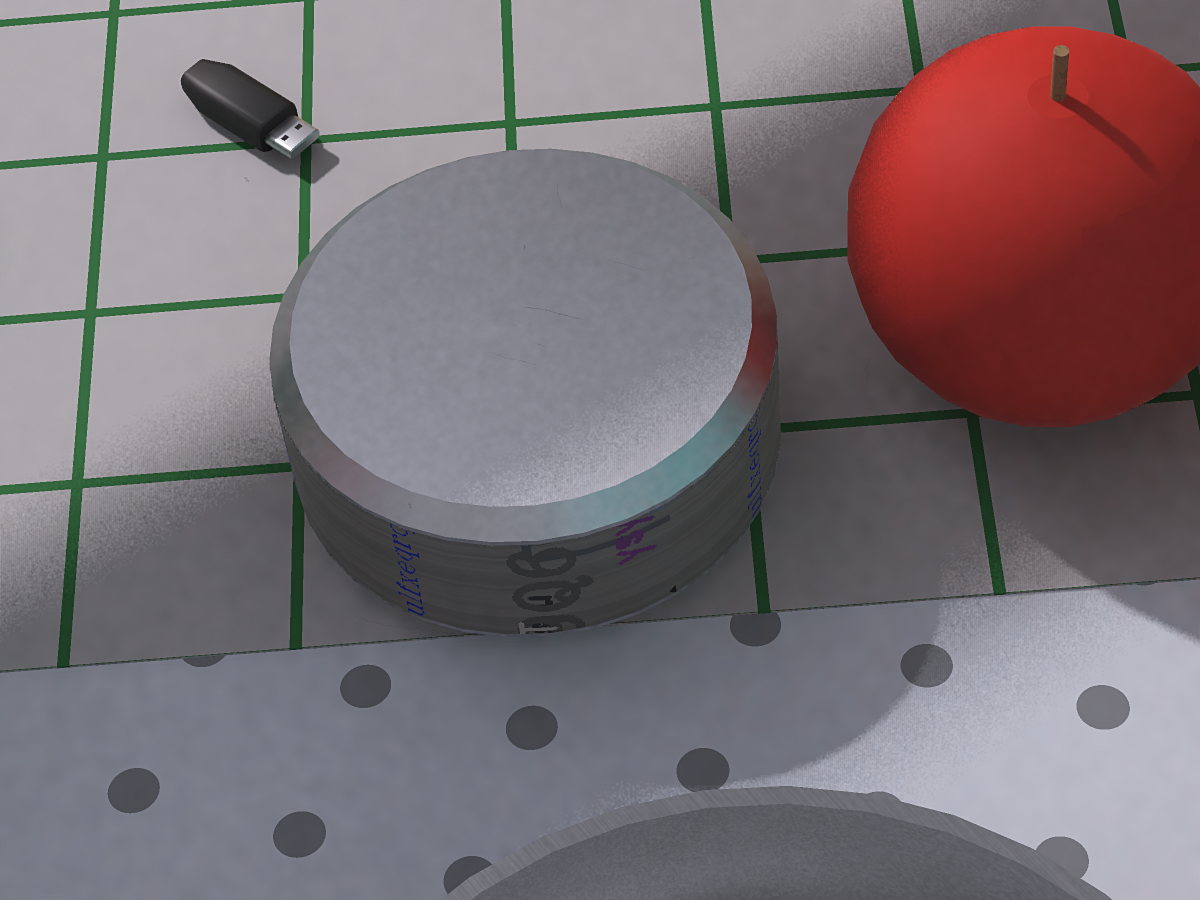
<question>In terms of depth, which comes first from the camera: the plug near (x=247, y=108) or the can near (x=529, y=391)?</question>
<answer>can</answer>
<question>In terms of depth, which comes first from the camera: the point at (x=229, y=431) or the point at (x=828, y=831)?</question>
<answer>point at (x=828, y=831)</answer>
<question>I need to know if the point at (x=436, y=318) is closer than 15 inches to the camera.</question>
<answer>No</answer>
